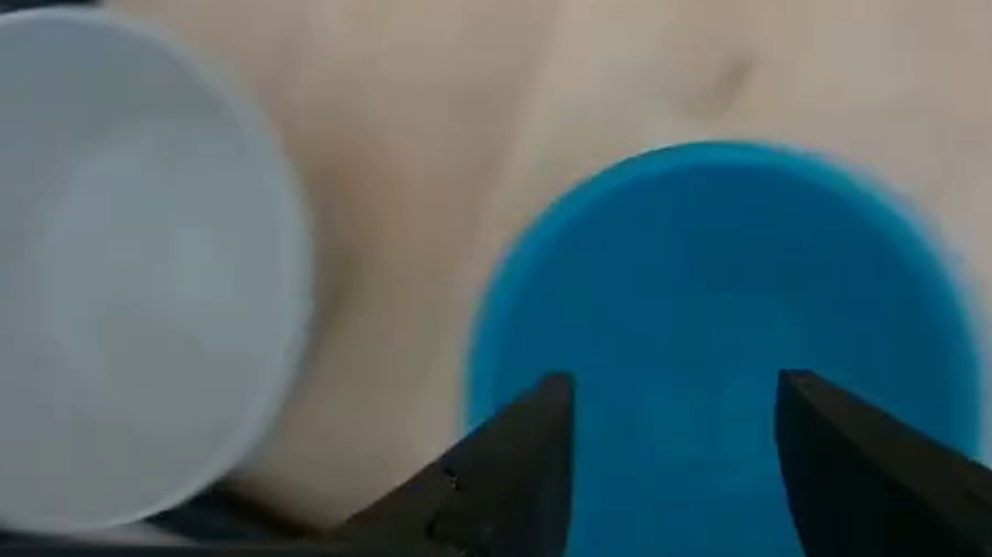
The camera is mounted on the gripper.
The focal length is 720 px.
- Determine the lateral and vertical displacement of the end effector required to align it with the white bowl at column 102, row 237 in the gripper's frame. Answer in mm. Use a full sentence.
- Move the gripper 222 millimetres to the left and 33 millimetres down.
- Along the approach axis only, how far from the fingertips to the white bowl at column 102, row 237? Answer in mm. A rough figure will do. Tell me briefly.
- About 188 millimetres, forward only.
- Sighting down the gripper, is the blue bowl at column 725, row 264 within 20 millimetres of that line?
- No
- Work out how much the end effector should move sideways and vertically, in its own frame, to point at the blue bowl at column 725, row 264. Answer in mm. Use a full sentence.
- Move the gripper 33 millimetres to the right and 30 millimetres down.
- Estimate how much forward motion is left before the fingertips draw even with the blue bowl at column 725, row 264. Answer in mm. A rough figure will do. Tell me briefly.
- The blue bowl at column 725, row 264: 147 millimetres.
